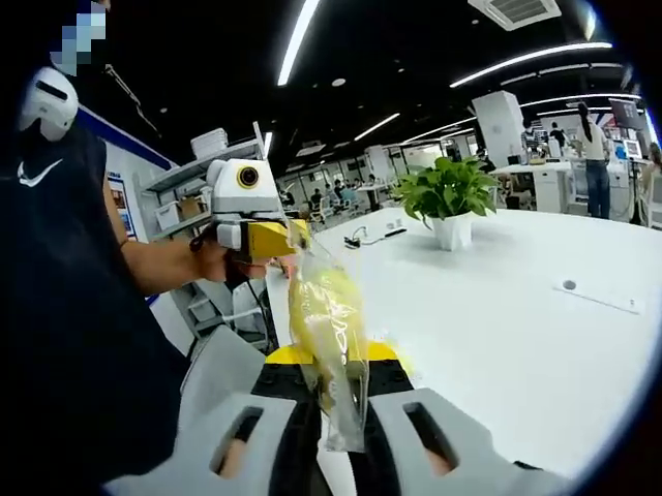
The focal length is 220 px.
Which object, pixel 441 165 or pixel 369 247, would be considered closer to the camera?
pixel 441 165

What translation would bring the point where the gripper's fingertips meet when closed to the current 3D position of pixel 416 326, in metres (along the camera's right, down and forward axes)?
(0.166, 0.119, 0.289)

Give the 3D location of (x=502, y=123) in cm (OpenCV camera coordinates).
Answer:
(407.3, -290.6, 343.4)

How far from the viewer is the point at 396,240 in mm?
993

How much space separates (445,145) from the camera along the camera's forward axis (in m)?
5.09

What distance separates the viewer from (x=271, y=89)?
261.2 cm

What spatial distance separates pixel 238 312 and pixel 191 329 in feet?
4.71

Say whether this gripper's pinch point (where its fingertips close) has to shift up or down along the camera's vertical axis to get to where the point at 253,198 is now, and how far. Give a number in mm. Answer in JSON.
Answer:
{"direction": "up", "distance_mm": 107}

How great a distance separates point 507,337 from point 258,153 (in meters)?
2.68

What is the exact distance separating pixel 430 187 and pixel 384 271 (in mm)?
322

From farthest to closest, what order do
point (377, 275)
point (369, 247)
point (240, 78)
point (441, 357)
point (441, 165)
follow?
point (240, 78), point (369, 247), point (377, 275), point (441, 165), point (441, 357)

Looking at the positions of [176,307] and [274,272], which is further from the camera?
[176,307]

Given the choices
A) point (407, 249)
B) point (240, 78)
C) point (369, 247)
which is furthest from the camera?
point (240, 78)

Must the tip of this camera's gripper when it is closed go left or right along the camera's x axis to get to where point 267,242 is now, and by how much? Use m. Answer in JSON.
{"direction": "left", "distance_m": 0.060}

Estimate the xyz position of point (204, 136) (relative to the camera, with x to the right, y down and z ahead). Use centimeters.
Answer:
(-140.3, -117.3, 187.2)

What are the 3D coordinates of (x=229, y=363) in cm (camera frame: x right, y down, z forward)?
(-17.9, 20.6, 30.6)

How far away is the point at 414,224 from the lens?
45.07 inches

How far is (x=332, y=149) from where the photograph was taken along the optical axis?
19.491ft

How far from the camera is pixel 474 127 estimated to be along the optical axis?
171.73 inches

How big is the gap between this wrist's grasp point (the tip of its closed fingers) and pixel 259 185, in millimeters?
190

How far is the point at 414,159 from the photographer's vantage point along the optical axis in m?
5.52

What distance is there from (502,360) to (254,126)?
7.961ft

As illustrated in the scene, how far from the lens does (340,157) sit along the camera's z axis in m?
6.06

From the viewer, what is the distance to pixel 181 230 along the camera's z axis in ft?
6.29

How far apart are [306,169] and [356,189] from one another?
61.41 inches

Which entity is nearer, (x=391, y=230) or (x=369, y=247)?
(x=369, y=247)

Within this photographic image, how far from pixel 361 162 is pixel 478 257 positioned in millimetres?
6040
